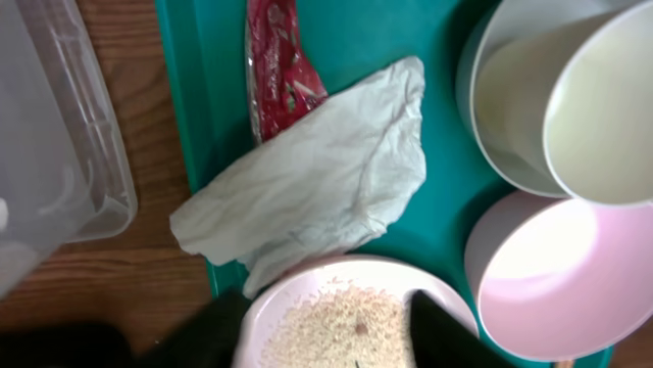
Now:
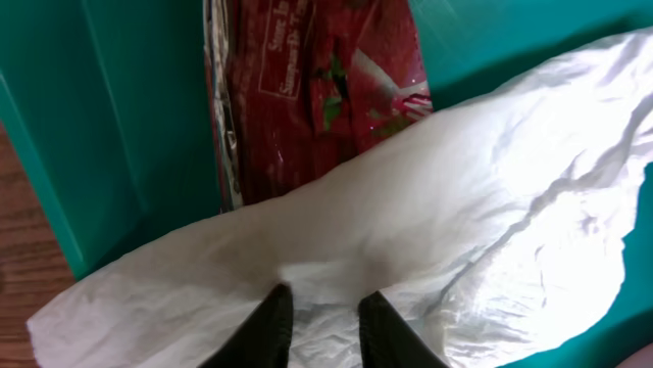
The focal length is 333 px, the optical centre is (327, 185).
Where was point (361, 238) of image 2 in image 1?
[320, 154]
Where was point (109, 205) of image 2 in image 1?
[205, 152]
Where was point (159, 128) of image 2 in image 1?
[228, 115]
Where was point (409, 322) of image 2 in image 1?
[349, 201]
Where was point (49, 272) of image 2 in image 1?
[163, 200]
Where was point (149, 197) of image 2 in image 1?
[221, 150]
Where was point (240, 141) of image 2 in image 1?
[265, 116]
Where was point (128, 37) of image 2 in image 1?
[218, 76]
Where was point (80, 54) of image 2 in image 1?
[200, 84]
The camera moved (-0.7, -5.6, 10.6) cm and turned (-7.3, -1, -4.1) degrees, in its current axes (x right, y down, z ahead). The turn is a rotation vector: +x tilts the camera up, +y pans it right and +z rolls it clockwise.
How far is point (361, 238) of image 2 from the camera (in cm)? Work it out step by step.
Same point in image 1: (320, 154)
Lens distortion: small
Without the rotation = (320, 154) rotated by (7.3, 1, 4.1) degrees = (330, 110)
Disparity in y = 110 − 238 = -128 px
Pixels from centre = 110 − 185 = -75 px
Depth = (focal length × move down − pixels from centre × move ahead) ÷ disparity = (333 × (-5.6) − (-75) × 10.6) ÷ (-128) = (-1864.8 − (-795)) ÷ (-128) = -1069.8 ÷ (-128) = 8.4 cm
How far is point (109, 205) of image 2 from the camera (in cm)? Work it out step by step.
Same point in image 1: (205, 152)
Lens distortion: small
Without the rotation = (205, 152) rotated by (7.3, 1, 4.1) degrees = (213, 100)
Disparity in y = 100 − 205 = -105 px
Pixels from centre = 100 − 185 = -85 px
Depth = (focal length × move down − pixels from centre × move ahead) ÷ disparity = (333 × (-5.6) − (-85) × 10.6) ÷ (-105) = (-1864.8 − (-901)) ÷ (-105) = -963.8 ÷ (-105) = 9.2 cm
